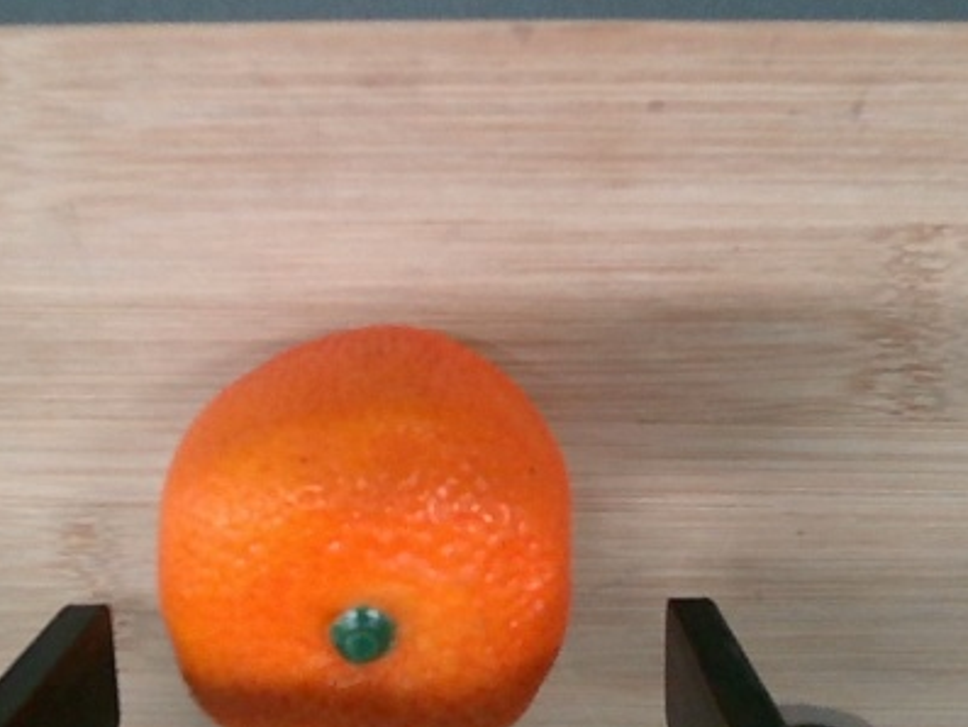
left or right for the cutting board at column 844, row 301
right
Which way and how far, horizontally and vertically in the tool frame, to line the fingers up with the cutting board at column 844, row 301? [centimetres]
right by 8.2 cm, up by 6.2 cm
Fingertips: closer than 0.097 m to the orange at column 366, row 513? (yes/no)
yes
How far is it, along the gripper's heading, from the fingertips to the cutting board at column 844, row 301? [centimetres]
roughly 1.5 cm
